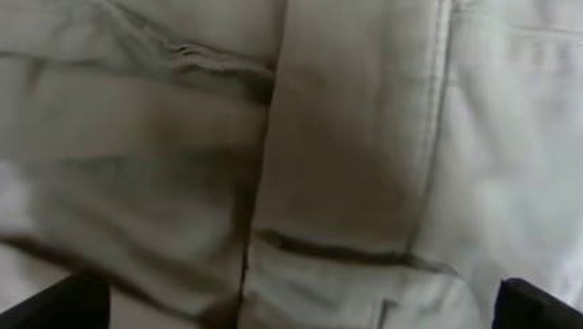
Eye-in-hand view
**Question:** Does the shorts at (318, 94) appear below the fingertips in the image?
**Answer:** no

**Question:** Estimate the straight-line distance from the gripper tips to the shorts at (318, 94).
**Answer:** 52mm

